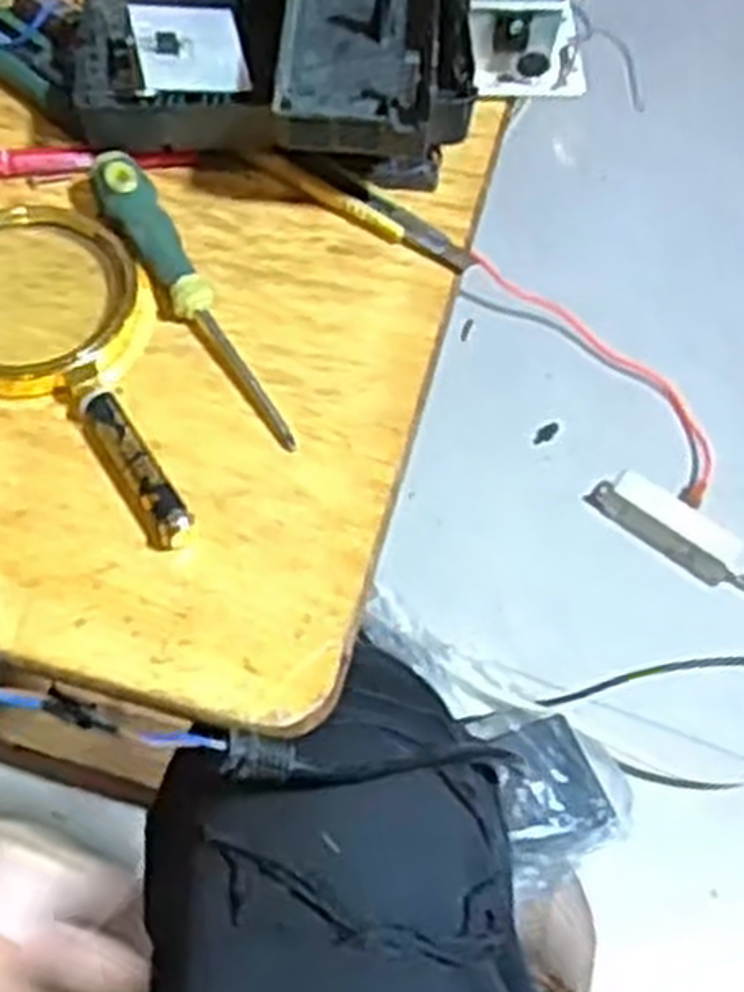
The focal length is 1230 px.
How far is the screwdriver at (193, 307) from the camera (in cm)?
49.9
